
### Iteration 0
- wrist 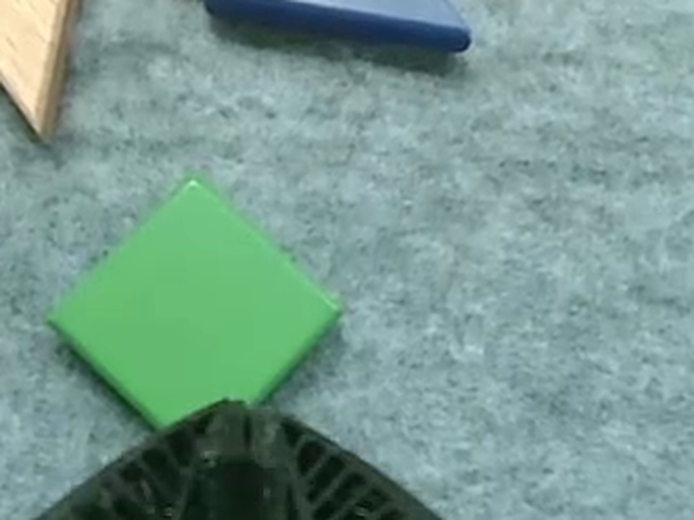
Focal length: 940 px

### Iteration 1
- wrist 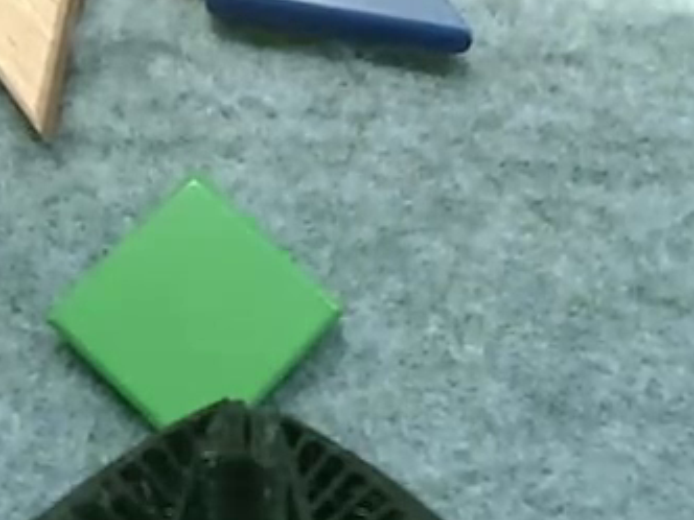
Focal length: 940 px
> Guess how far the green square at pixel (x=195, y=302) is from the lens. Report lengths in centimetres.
15.7
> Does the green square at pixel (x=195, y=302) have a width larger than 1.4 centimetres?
yes
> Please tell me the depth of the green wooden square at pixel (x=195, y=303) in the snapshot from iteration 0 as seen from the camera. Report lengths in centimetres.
15.7
